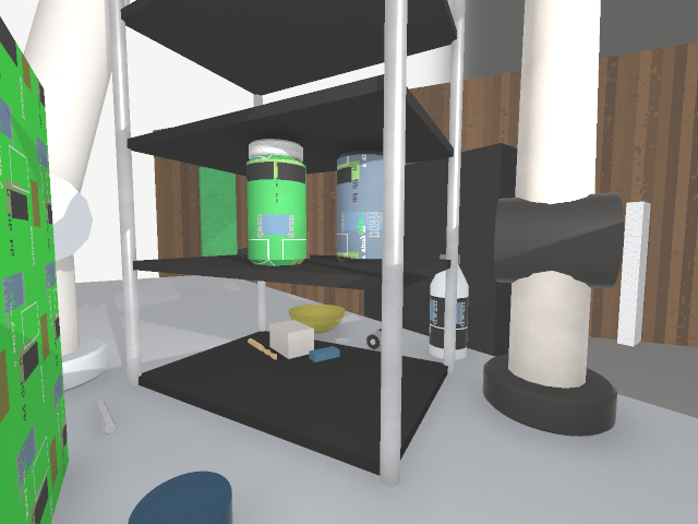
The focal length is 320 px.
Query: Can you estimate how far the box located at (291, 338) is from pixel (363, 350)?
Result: roughly 110 mm
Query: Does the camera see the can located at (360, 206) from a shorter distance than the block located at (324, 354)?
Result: yes
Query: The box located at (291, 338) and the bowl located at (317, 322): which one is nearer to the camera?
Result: the box
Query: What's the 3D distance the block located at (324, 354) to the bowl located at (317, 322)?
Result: roughly 132 mm
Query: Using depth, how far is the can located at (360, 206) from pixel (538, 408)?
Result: roughly 259 mm
